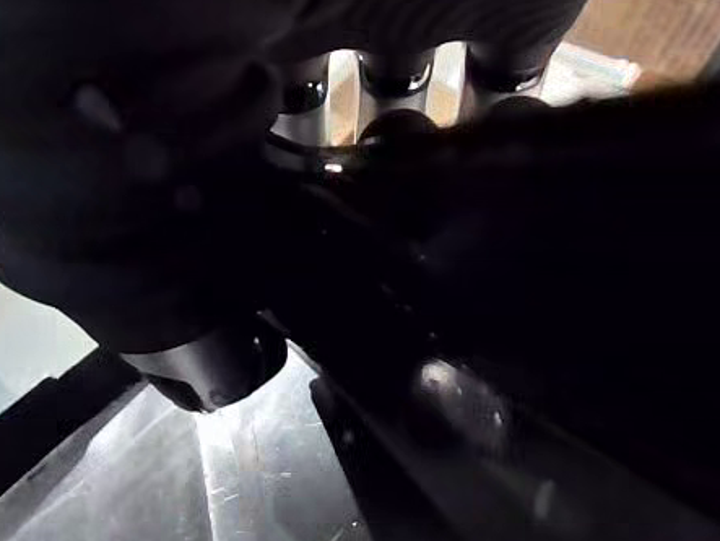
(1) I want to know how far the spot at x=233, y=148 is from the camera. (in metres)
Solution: 0.056 metres.
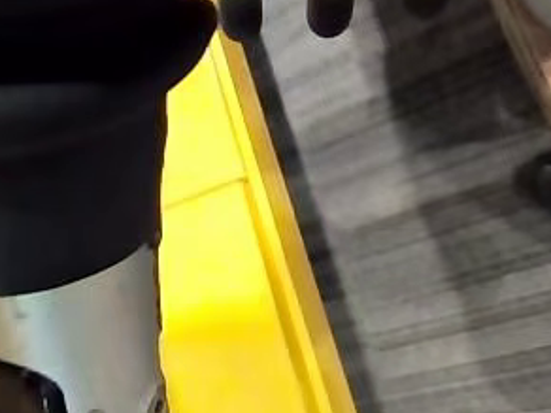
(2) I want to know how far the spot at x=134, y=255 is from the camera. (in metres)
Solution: 0.066 metres.
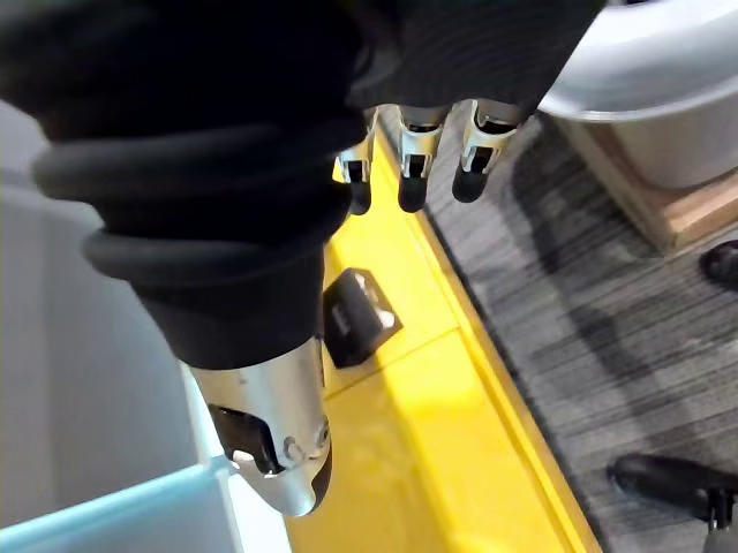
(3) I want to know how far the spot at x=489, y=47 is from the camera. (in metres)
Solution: 0.067 metres.
